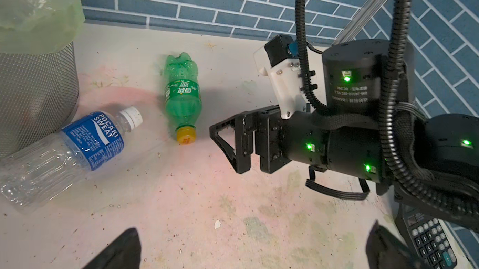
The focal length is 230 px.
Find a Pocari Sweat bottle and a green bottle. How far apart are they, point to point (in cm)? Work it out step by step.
Pocari Sweat bottle: at (44, 168), depth ≈ 25.9 cm
Green bottle: at (182, 97), depth ≈ 38.3 cm
Offset across the image ≈ 14.0 cm
Depth offset = 38.3 - 25.9 = 12.4 cm
Distance = √(offset across the image² + depth offset²) = √(14.0² + 12.4²) = 18.7 cm
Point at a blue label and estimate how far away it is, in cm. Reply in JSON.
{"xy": [94, 134], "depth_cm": 29.6}
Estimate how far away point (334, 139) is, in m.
0.231
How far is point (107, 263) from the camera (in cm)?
7.4
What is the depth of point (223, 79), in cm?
52.4
